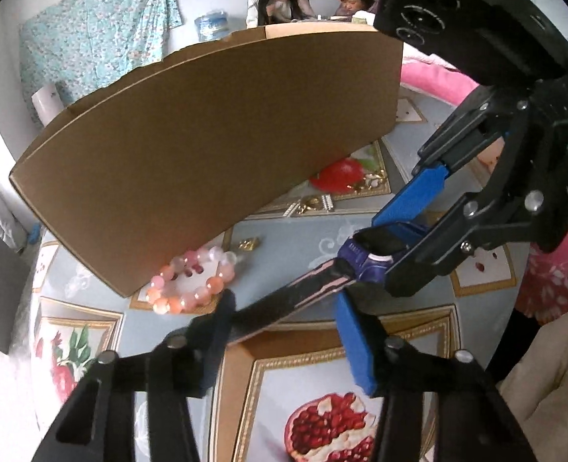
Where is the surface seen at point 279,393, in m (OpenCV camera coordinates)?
(-0.002, 0.077, 0.098)

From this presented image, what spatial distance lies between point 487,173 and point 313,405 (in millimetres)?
251

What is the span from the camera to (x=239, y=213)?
167mm

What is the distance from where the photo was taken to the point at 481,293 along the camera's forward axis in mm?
112

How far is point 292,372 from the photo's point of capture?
10.4 cm

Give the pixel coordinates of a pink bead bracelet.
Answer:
[190, 284]

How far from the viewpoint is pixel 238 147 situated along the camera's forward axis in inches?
5.20

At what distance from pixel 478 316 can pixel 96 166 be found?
8.49 inches

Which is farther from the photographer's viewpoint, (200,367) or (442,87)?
(442,87)

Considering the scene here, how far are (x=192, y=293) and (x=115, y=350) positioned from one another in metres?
0.069

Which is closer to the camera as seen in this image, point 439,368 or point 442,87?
point 439,368

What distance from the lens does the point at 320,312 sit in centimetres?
12.3

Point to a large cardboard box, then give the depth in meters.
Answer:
(202, 148), 0.117 meters

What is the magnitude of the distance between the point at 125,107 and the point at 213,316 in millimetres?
97

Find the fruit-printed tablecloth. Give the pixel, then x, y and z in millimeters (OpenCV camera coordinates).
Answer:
(322, 439), at (18, 96, 82)

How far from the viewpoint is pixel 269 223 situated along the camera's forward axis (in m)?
0.167

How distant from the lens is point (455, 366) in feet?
0.188

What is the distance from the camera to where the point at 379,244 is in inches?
4.67

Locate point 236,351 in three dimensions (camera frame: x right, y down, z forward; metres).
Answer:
(-0.024, 0.062, 0.114)

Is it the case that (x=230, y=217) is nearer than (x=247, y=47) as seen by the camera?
No
